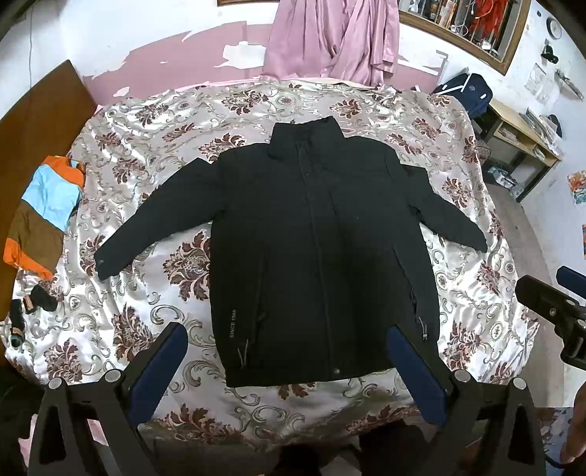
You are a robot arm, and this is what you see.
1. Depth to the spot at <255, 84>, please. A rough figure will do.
approximately 0.94 m
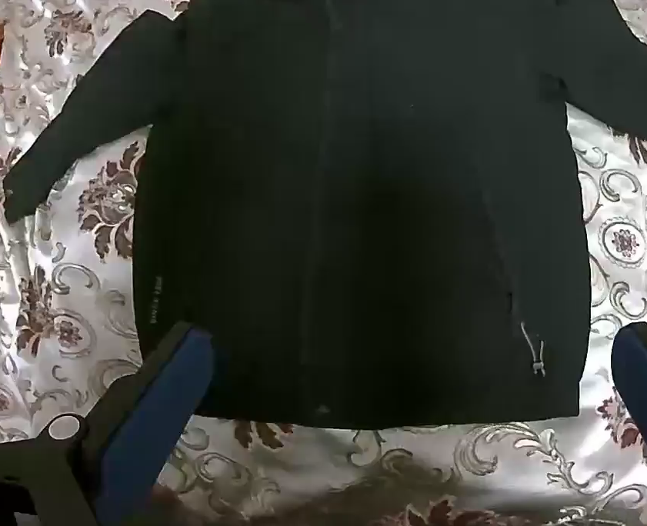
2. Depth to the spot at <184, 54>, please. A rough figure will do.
approximately 0.77 m
